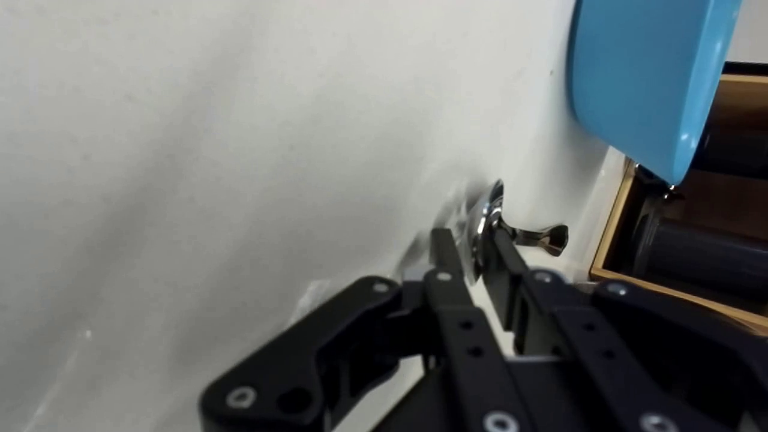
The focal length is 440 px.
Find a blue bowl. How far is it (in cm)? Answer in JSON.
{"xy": [649, 44], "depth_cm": 20.8}
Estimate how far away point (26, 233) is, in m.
0.074
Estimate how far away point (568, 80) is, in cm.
26.5
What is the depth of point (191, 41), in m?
0.088
